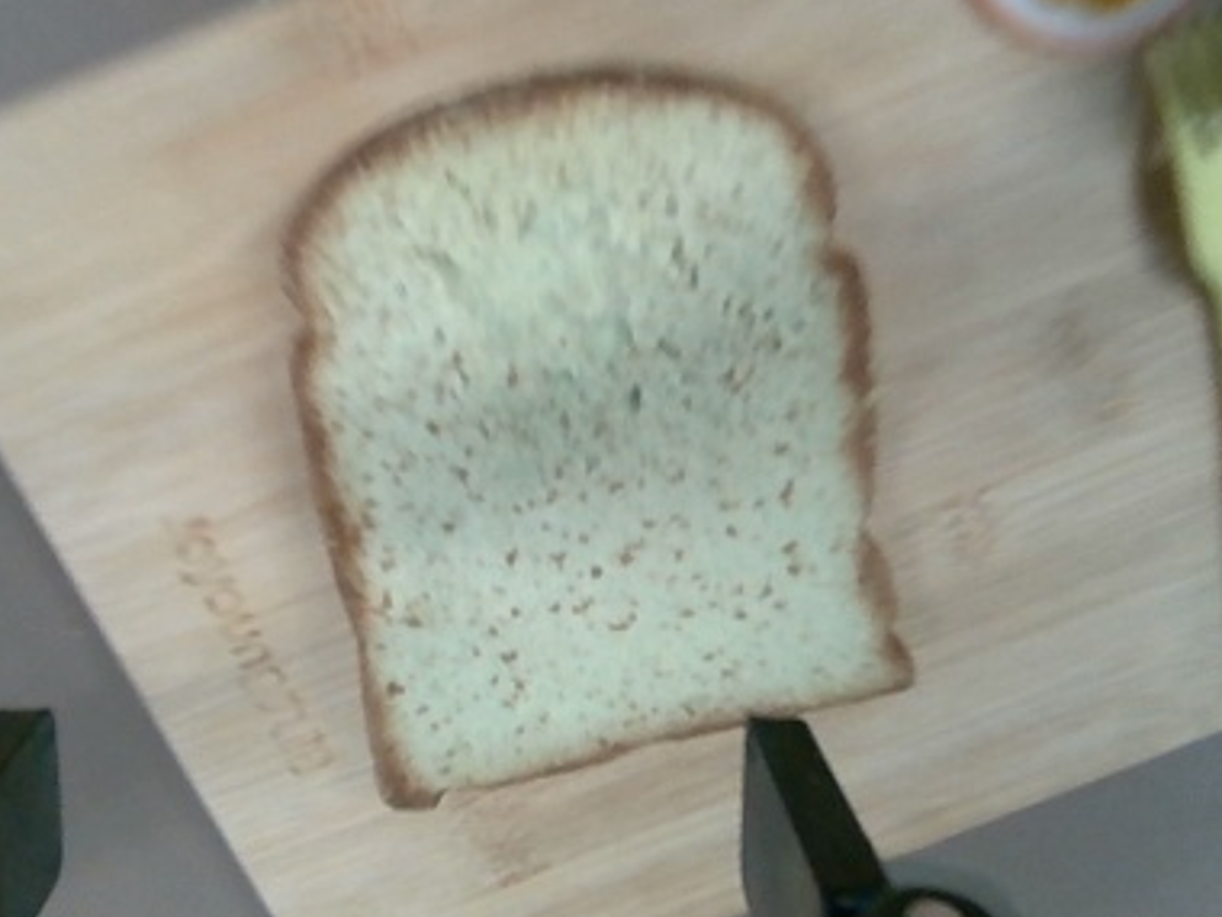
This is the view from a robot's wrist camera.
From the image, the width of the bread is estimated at 11.1 cm.
